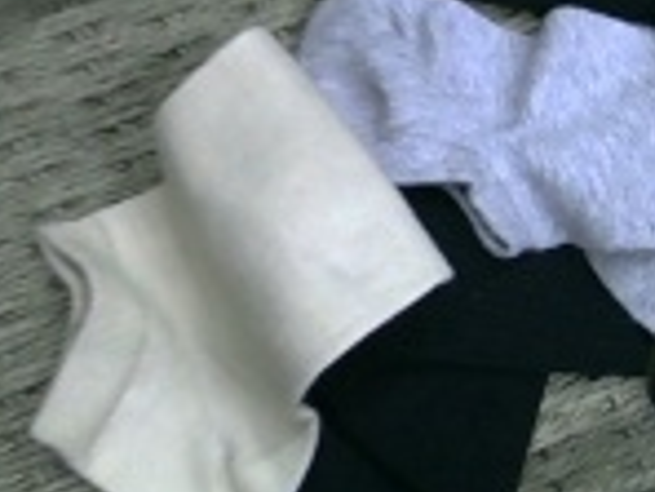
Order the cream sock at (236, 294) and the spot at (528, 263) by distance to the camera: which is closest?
It looks like the cream sock at (236, 294) is nearer.
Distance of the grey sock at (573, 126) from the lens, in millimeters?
284 millimeters.
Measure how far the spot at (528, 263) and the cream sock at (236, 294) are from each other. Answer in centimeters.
About 8.7 centimeters.
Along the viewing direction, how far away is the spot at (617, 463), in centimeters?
It's roughly 29.0 centimeters from the lens.
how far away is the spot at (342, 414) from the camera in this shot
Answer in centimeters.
Around 26.0 centimeters.
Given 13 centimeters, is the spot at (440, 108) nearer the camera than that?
no
